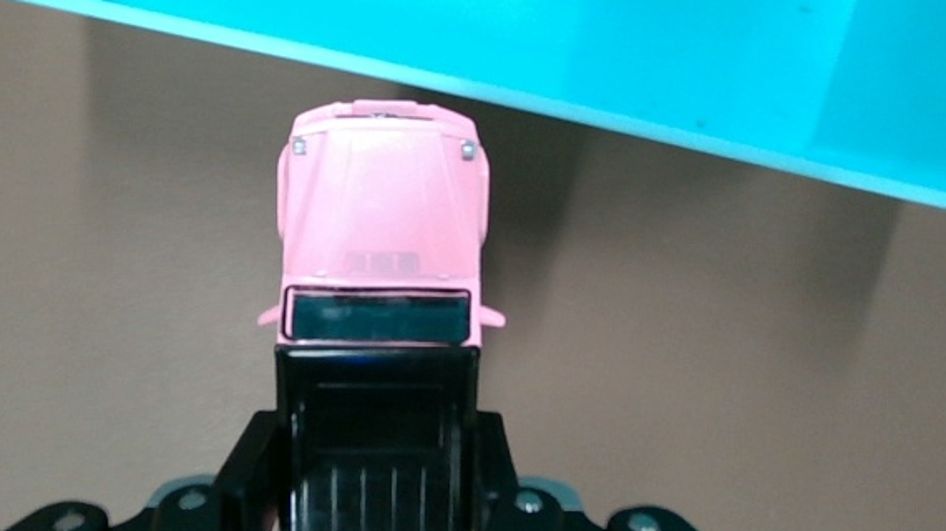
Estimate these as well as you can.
Check whether the width of the pink jeep toy seen at 382,178 is under 0.03 m. Return a boolean. false
Give me the depth of the pink jeep toy seen at 382,178. about 0.151 m
